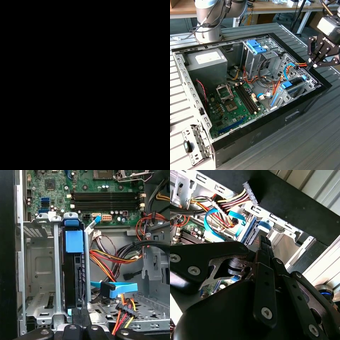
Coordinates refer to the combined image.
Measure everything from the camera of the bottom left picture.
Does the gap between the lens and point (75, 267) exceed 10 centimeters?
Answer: yes
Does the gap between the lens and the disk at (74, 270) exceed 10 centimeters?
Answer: yes
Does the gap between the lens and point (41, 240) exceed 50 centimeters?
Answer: no
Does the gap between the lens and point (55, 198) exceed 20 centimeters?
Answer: yes
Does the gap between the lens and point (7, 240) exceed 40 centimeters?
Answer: no
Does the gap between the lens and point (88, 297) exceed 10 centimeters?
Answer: yes
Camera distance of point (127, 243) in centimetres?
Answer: 37.5 centimeters
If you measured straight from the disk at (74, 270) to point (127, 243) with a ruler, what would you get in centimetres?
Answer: 20.0 centimeters
